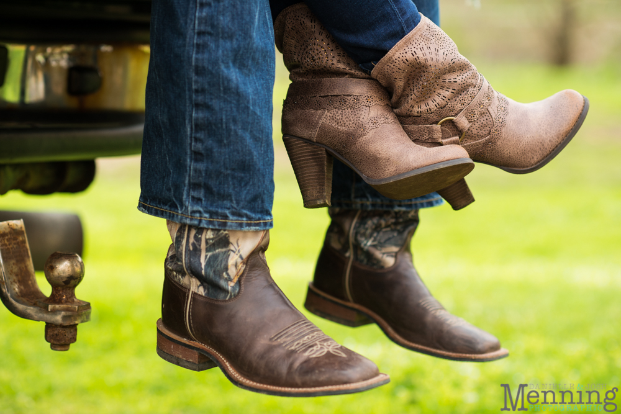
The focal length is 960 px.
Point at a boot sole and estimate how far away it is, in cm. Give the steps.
Pixel: (215, 359)
Opposite edges: (157, 348), (388, 382)
Apparent size = √((388 - 157)² + (382 - 348)²) = 233 px
True size ≈ 26.0 cm
Depth = focal length × true size / apparent size = 960 × 26.0 / 233 = 107.1 cm
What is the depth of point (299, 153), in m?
1.17
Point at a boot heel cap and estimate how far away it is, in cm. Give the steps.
Pixel: (334, 310)
Opposite edges: (306, 298), (372, 323)
Apparent size = √((372 - 306)² + (323 - 298)²) = 71 px
True size ≈ 10.2 cm
Depth = focal length × true size / apparent size = 960 × 10.2 / 71 = 137.9 cm
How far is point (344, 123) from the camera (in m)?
1.11
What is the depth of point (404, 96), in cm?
110.5
